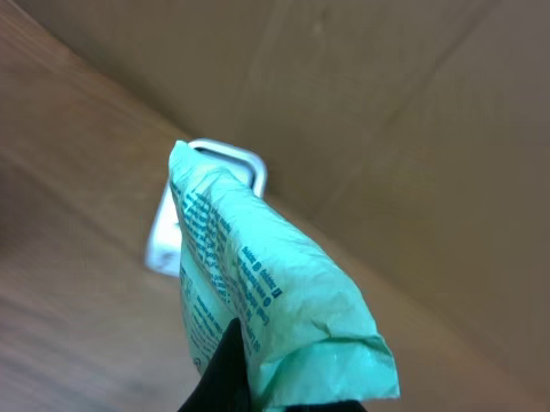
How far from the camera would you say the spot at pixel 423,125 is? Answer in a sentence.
The estimated depth of the spot at pixel 423,125 from the camera is 31.3 cm.

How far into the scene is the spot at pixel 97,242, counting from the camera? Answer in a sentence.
The camera depth at the spot at pixel 97,242 is 38.3 cm.

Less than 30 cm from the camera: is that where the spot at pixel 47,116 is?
No

